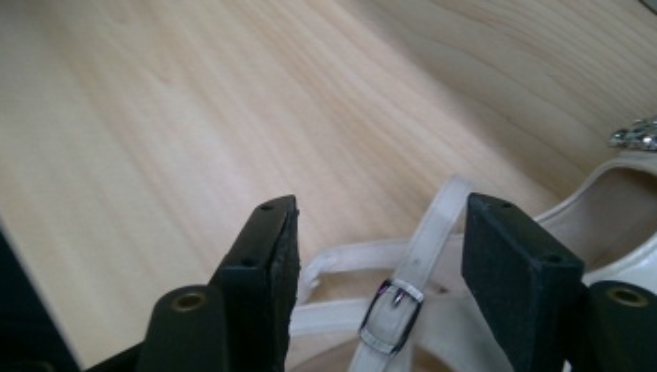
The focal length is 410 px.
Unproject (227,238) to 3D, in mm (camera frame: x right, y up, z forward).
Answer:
(-48, -25, 198)

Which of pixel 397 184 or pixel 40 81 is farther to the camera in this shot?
pixel 40 81

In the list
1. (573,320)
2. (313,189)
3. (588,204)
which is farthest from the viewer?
(313,189)

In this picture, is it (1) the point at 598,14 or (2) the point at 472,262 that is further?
(1) the point at 598,14

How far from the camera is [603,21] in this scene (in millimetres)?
170

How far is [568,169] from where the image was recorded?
0.164 m

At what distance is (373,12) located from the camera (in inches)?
7.75

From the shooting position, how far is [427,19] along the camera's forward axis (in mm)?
190

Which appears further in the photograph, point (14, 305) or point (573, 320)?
point (14, 305)

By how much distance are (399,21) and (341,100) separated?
0.152 ft

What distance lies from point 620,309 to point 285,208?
0.224 ft

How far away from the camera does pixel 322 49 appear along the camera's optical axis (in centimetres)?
20.1

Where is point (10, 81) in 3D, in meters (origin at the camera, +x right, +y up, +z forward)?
(-0.186, 0.061, 0.248)

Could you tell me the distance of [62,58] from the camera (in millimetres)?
240

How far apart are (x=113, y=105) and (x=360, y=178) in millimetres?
143

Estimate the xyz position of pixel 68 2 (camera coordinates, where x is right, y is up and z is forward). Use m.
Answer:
(-0.151, 0.107, 0.246)

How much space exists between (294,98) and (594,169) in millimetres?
136

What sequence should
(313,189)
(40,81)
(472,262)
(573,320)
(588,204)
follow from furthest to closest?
1. (40,81)
2. (313,189)
3. (588,204)
4. (472,262)
5. (573,320)

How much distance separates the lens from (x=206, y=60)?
0.216 meters

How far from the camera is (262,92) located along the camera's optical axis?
205 millimetres

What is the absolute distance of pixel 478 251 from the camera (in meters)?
0.092

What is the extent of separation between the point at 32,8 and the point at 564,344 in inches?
12.38

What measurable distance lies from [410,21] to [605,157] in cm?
10.4
